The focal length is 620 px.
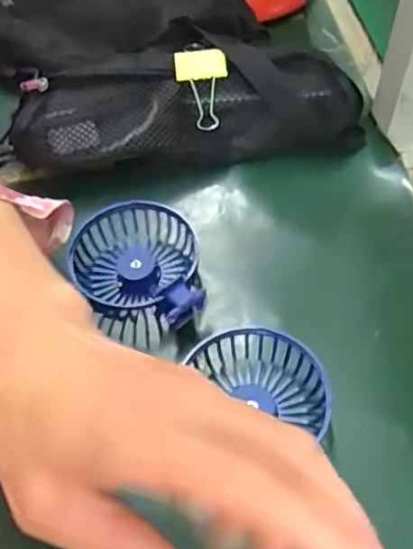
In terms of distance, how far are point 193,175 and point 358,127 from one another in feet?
0.46

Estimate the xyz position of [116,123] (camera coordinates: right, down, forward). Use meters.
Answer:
(-0.070, -0.118, 0.471)

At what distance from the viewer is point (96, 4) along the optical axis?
1.799ft

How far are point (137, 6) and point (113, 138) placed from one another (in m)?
0.14

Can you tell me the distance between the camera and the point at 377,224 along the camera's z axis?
0.45m

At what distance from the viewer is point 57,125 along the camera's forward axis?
0.46m

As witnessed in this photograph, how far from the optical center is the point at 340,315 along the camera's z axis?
0.43m

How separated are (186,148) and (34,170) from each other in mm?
120

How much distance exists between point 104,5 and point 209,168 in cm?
19.7

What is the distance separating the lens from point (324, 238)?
454 millimetres

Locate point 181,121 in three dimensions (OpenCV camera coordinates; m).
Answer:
(-0.020, -0.123, 0.481)

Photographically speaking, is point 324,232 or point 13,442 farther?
point 324,232

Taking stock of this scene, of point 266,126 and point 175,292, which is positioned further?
point 266,126

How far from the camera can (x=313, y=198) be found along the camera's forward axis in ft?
1.55

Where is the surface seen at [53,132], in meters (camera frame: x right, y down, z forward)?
(-0.117, -0.109, 0.461)

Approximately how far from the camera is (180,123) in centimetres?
48.1

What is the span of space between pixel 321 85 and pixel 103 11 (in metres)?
0.21

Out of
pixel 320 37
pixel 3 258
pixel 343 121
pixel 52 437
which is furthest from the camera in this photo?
pixel 320 37

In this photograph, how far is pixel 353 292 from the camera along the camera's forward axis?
1.414 ft

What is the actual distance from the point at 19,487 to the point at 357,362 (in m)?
0.25

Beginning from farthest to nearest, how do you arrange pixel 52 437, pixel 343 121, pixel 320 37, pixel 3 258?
pixel 320 37, pixel 343 121, pixel 3 258, pixel 52 437

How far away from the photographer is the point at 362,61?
1.844 ft

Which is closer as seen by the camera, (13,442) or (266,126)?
(13,442)
